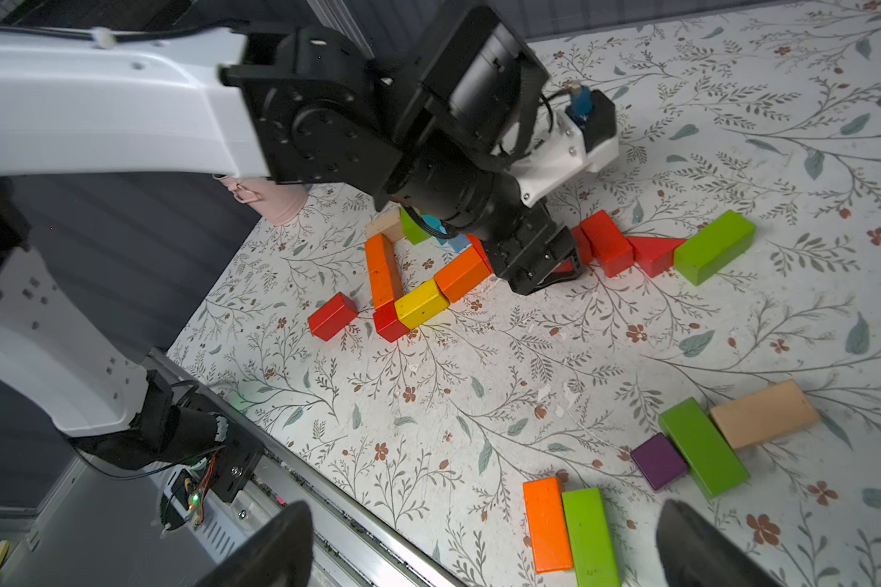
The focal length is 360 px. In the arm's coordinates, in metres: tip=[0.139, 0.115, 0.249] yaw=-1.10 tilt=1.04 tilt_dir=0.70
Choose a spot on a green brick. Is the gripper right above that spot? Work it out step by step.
Green brick: at (584, 505)
Going straight down, the gripper lands at: (598, 539)
Offset right in the image ≈ -0.007 m
Offset up in the image ≈ 0.021 m
Image right, in the arm's axes = (cos(yaw), sin(yaw)) = (cos(-1.10), sin(-1.10)) = (0.454, -0.891)
Image up, in the arm's axes = (-sin(yaw), cos(yaw)) = (0.891, 0.454)
Move = offset right × image right + offset up × image up = -0.007 × (0.454, -0.891) + 0.021 × (0.891, 0.454) = (0.016, 0.016) m
New position = tip + move = (0.139, 0.115) + (0.016, 0.016) = (0.155, 0.131) m
Distance to move = √(0.016² + 0.016²) = 0.023 m
Lined up (within 0.02 m)? 0.023 ≥ 0.02, so no
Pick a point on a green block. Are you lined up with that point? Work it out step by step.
Green block: at (717, 469)
Going straight down, the gripper lands at: (598, 539)
Offset right in the image ≈ 0.088 m
Offset up in the image ≈ 0.039 m
Image right, in the arm's axes = (cos(yaw), sin(yaw)) = (cos(-1.10), sin(-1.10)) = (0.454, -0.891)
Image up, in the arm's axes = (-sin(yaw), cos(yaw)) = (0.891, 0.454)
Move = offset right × image right + offset up × image up = 0.088 × (0.454, -0.891) + 0.039 × (0.891, 0.454) = (0.075, -0.061) m
New position = tip + move = (0.139, 0.115) + (0.075, -0.061) = (0.214, 0.054) m
Distance to move = √(0.075² + (-0.061)²) = 0.097 m
Lined up (within 0.02 m)? 0.097 ≥ 0.02, so no
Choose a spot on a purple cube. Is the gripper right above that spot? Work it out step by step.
Purple cube: at (656, 456)
Going straight down, the gripper lands at: (598, 539)
Offset right in the image ≈ 0.050 m
Offset up in the image ≈ 0.051 m
Image right, in the arm's axes = (cos(yaw), sin(yaw)) = (cos(-1.10), sin(-1.10)) = (0.454, -0.891)
Image up, in the arm's axes = (-sin(yaw), cos(yaw)) = (0.891, 0.454)
Move = offset right × image right + offset up × image up = 0.050 × (0.454, -0.891) + 0.051 × (0.891, 0.454) = (0.068, -0.021) m
New position = tip + move = (0.139, 0.115) + (0.068, -0.021) = (0.207, 0.094) m
Distance to move = √(0.068² + (-0.021)²) = 0.071 m
Lined up (within 0.02 m)? 0.071 ≥ 0.02, so no
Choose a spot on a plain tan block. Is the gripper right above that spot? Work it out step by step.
Plain tan block: at (771, 413)
Going straight down, the gripper lands at: (598, 539)
Offset right in the image ≈ 0.132 m
Offset up in the image ≈ 0.072 m
Image right, in the arm's axes = (cos(yaw), sin(yaw)) = (cos(-1.10), sin(-1.10)) = (0.454, -0.891)
Image up, in the arm's axes = (-sin(yaw), cos(yaw)) = (0.891, 0.454)
Move = offset right × image right + offset up × image up = 0.132 × (0.454, -0.891) + 0.072 × (0.891, 0.454) = (0.124, -0.085) m
New position = tip + move = (0.139, 0.115) + (0.124, -0.085) = (0.263, 0.030) m
Distance to move = √(0.124² + (-0.085)²) = 0.150 m
Lined up (within 0.02 m)? 0.150 ≥ 0.02, so no
